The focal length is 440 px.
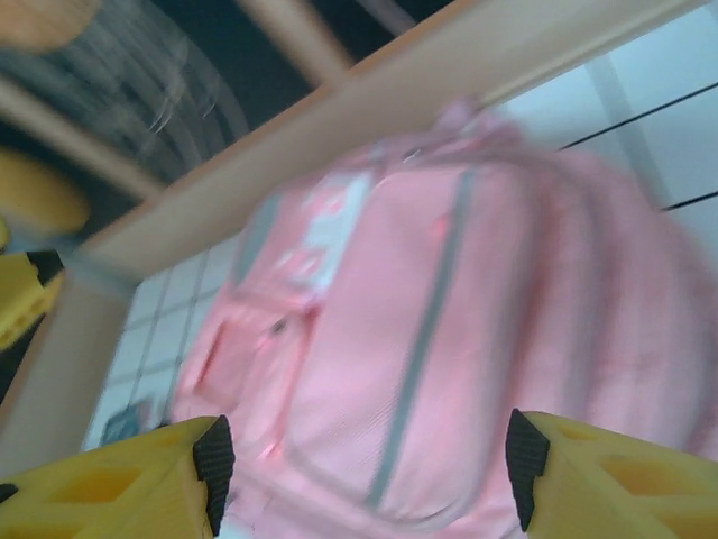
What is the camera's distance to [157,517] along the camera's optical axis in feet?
0.206

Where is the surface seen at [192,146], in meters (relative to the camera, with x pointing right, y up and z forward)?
(-0.223, 0.171, 0.591)

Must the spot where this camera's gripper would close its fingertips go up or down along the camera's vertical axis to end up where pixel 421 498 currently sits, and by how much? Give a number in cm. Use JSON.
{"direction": "down", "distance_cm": 7.9}

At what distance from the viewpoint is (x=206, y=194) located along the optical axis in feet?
2.174

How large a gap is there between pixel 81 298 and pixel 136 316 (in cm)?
11.6

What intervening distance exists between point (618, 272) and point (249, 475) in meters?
0.276

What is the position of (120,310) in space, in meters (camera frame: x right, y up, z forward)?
(-0.453, -0.069, 0.838)

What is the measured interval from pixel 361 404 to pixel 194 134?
455 mm

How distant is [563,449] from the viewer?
0.071 metres

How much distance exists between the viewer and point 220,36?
466mm

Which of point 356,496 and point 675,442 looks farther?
point 356,496

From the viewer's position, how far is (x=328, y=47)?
0.473 metres

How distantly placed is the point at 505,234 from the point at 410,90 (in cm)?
31.5

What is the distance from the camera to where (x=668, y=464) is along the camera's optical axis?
6.7 cm

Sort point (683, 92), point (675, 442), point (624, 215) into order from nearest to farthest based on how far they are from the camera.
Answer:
point (675, 442) → point (624, 215) → point (683, 92)

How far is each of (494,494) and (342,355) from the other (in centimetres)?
12.8

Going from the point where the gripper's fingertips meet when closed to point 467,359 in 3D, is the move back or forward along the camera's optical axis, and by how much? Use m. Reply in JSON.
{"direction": "forward", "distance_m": 0.145}

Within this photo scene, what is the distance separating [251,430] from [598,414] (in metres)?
0.234

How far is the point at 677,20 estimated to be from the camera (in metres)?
0.402

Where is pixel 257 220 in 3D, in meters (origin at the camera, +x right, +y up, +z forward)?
(-0.108, 0.057, 0.473)

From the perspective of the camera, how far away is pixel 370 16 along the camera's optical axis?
0.444 meters

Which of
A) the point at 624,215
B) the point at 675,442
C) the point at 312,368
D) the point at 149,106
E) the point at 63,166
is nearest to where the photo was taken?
the point at 675,442

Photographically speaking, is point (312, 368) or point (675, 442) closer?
point (675, 442)

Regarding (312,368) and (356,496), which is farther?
(312,368)

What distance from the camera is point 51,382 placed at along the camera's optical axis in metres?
0.713

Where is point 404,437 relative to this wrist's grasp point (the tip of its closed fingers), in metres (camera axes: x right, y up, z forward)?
(0.023, -0.055, 0.149)

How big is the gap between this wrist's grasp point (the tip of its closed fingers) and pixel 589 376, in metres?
0.151
